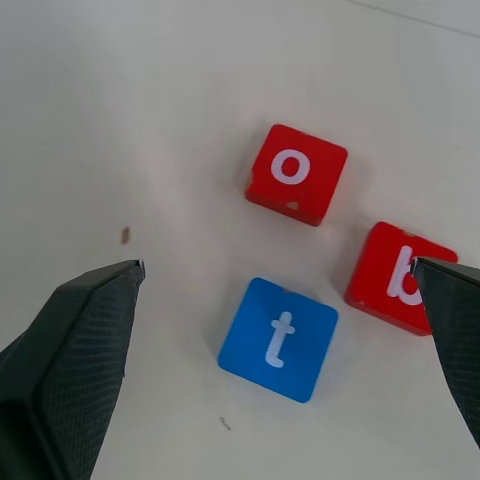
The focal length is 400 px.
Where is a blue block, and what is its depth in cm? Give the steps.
Pixel: (276, 345)
Edge pixels: (261, 385), (298, 294)
Apparent span = √((298 − 261)² + (385 − 294)²) = 98 px
Actual span ≈ 3.3 cm
Distance = focal length × actual span ÷ apparent span = 400 × 3.3 ÷ 98 = 13.5 cm
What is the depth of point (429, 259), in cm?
10.1
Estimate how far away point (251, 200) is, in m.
0.164
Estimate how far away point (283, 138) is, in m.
0.160
